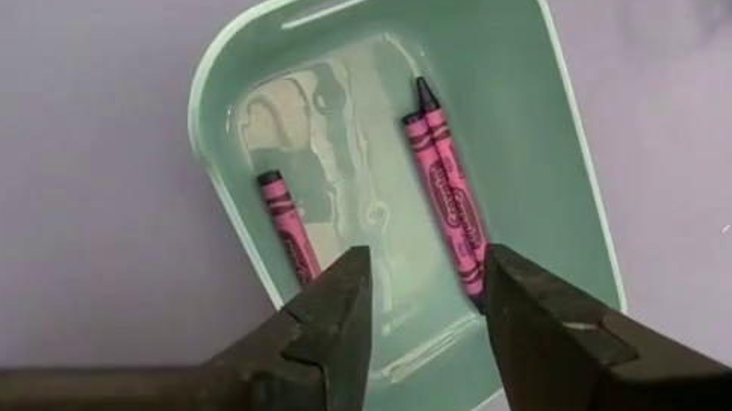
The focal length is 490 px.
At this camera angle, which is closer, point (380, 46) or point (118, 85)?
point (118, 85)

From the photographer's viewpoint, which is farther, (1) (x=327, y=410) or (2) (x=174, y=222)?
(2) (x=174, y=222)

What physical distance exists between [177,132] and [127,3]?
0.041m

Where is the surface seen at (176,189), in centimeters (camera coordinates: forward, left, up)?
(16.4, 6.3, 0.5)

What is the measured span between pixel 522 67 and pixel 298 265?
0.331 feet

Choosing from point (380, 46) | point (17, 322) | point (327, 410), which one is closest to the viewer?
point (327, 410)

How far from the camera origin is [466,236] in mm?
201

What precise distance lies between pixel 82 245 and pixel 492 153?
14.3 cm

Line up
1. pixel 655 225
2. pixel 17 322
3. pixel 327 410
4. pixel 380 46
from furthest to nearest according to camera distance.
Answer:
pixel 655 225 → pixel 380 46 → pixel 17 322 → pixel 327 410

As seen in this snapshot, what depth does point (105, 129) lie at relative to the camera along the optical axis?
15.3 cm

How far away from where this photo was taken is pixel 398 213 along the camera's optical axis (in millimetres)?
194

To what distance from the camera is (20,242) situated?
15.0 centimetres

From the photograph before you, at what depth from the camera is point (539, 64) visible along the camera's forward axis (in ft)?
0.483

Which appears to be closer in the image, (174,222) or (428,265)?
(174,222)

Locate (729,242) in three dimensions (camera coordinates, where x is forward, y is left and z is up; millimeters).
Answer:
(280, -212, -22)

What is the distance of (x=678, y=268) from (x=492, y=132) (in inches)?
6.46

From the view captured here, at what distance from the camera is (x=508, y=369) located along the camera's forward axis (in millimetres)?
89

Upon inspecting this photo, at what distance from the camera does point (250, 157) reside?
171 mm

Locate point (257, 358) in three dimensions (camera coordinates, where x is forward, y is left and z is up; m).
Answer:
(0.063, 0.014, -0.019)

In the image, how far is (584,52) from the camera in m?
0.221

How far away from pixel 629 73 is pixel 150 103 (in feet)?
0.700

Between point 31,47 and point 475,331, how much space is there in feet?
0.619

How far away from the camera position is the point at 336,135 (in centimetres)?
18.0
